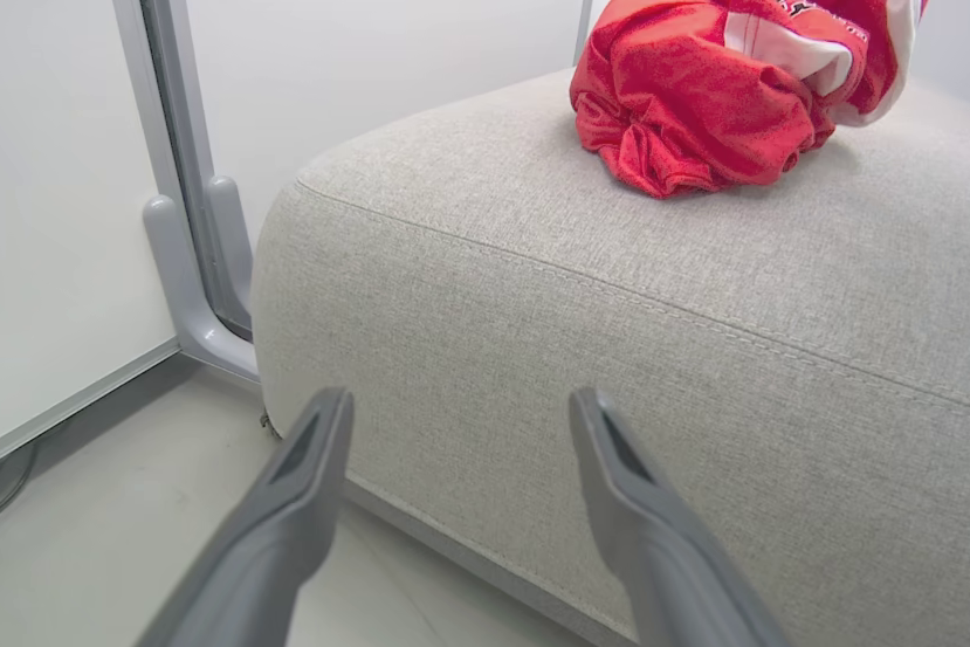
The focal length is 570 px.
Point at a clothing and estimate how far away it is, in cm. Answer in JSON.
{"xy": [727, 64], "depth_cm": 28.4}
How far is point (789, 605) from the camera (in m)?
0.285
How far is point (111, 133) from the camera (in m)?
0.520
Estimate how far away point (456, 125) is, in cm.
42.9
